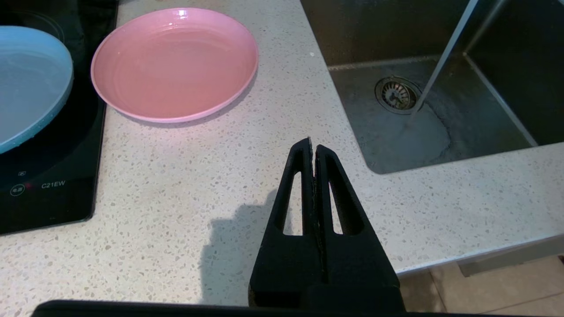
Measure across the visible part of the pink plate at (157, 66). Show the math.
Real size ~ 18.9 cm
Opposite edges: (91, 73), (258, 57)
Size in the image = sqrt((258 - 91)**2 + (73 - 57)**2) = 168 px
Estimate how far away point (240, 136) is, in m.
0.312
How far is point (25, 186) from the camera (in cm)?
27.2
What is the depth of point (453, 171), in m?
0.309
